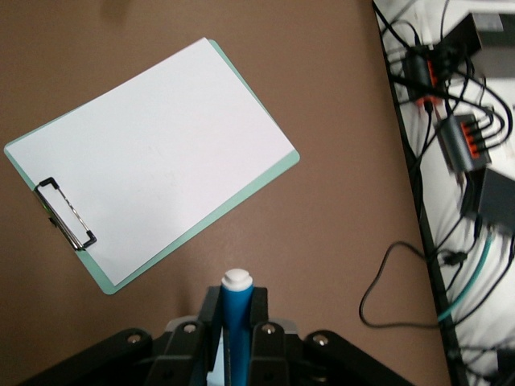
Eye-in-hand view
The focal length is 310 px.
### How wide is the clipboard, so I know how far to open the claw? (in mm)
~221 mm

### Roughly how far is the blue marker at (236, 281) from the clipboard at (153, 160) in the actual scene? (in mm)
~298 mm

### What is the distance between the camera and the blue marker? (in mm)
~151 mm

